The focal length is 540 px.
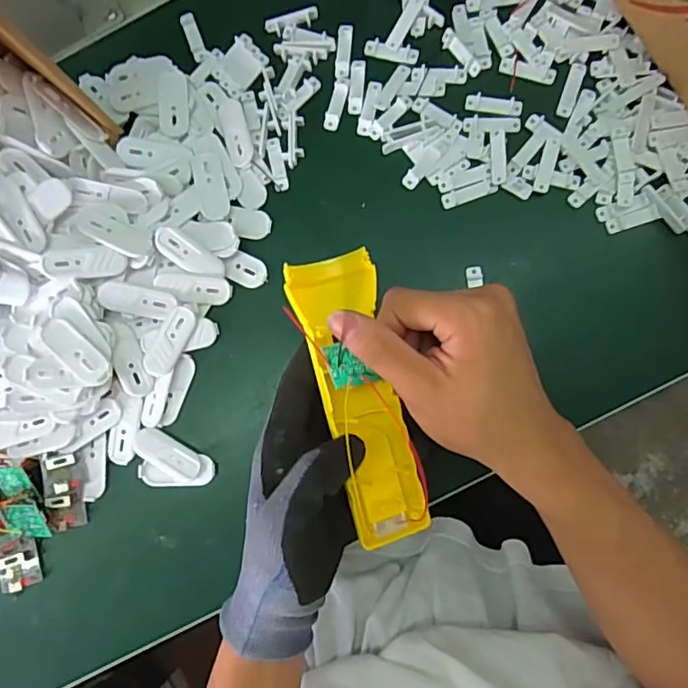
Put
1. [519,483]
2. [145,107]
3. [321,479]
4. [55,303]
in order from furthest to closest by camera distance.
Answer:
[145,107], [55,303], [519,483], [321,479]

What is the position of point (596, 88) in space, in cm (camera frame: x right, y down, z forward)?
(16.3, -16.5, 35.0)

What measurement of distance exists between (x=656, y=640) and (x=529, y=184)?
0.924 ft

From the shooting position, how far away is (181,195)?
0.361 meters

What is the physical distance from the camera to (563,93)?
1.161 feet

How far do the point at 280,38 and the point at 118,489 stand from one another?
0.324 meters

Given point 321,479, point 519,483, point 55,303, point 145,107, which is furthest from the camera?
point 145,107

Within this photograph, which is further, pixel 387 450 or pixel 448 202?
pixel 448 202

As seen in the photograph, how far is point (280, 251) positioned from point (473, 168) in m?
0.138

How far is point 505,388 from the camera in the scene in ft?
0.878

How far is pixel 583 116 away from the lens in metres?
0.347

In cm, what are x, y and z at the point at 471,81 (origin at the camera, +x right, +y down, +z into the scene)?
(8.4, -17.4, 35.9)

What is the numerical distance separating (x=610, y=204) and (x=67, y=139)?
0.343 meters

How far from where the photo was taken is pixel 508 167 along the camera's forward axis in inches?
13.81

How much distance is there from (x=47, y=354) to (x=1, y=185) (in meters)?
0.105

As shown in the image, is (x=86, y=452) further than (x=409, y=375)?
Yes

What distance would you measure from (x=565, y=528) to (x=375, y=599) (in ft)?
0.603

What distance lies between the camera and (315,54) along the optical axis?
367 mm

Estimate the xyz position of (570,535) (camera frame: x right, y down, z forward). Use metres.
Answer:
(0.129, 0.109, 0.308)

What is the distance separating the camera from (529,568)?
0.418 m

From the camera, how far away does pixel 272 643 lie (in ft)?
0.941

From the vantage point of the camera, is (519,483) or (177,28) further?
(177,28)

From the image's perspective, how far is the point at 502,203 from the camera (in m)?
0.354
